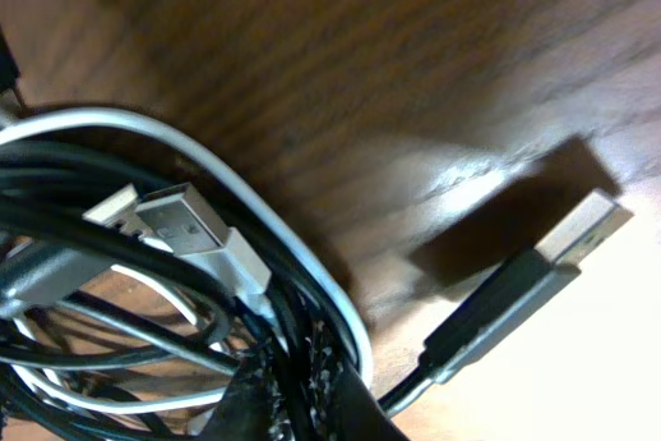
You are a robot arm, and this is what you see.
Question: how far to the black USB plug located at (541, 261) from gripper tips in each direction
In mm, please.
Answer: right: 46 millimetres, up: 36 millimetres, back: 8 millimetres

Question: Are the gripper and the white USB plug located at (190, 224) aligned to within 20 millimetres?
Answer: no

